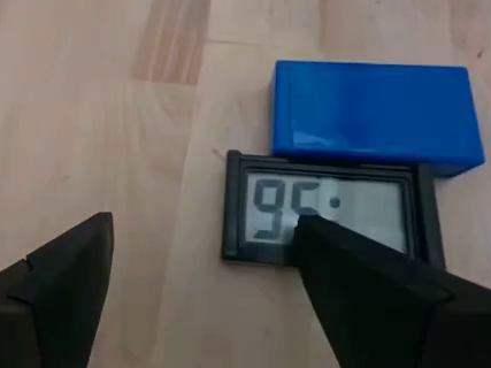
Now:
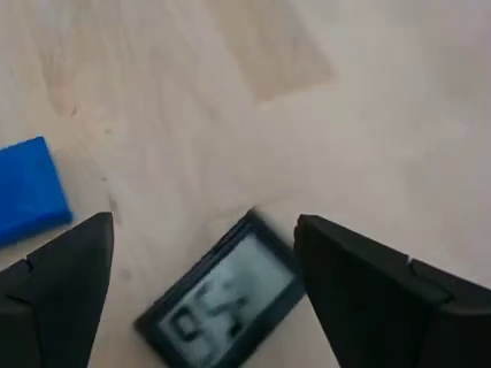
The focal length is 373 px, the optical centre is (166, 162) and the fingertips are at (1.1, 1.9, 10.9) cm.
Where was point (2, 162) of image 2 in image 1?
[413, 80]
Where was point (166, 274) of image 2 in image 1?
out of view
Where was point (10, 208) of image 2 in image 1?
[416, 134]
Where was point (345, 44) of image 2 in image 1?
out of view
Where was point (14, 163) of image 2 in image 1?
[426, 86]
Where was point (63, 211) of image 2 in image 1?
[478, 161]
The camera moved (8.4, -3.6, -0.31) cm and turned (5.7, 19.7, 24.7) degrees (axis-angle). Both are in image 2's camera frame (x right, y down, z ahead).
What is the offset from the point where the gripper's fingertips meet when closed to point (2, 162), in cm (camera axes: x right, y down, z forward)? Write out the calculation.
In image 1: (413, 80)
Lens distortion: small
Without the rotation = (413, 80) rotated by (-5.7, -19.7, -24.7) degrees = (219, 69)
Disparity in x = 219 - 2 = 217 px
Pixels from centre = 219 - 166 = 53 px
Depth = (focal length · move right - pixels from centre · move ahead) / disparity = (373 · 8.4 - 53 · (-0.31)) / 217 = (3133.2 - (-16.43)) / 217 = 3149.63 / 217 = 14.5 cm
Right of the camera = (x - centre x) · depth / focal length = (2 - 166) · 14.5 / 373 = -6.4 cm
Down from the camera = (y - centre y) · depth / focal length = (162 - 162) · 14.5 / 373 = 0.0 cm
Offset = (right, down, depth) - fingertips = (-6.4, 0.0, 14.5) - (1.1, 1.9, 10.9) = (-7.5, -1.9, 3.6) cm
Between the fingers? no
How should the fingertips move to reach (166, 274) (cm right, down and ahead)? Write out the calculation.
In image 1: out of view, so can't triangulate
Depth by eye ≈ 14.5 cm
Right of the camera = (x - centre x) · depth / focal length = (166 - 166) · 14.5 / 373 = 0.0 cm
Down from the camera = (y - centre y) · depth / focal length = (274 - 162) · 14.5 / 373 = 4.4 cm
Offset = (right, down, depth) - fingertips = (0.0, 4.4, 14.5) - (1.1, 1.9, 10.9) = (-1.1, 2.5, 3.6) cm
Between the fingers? no
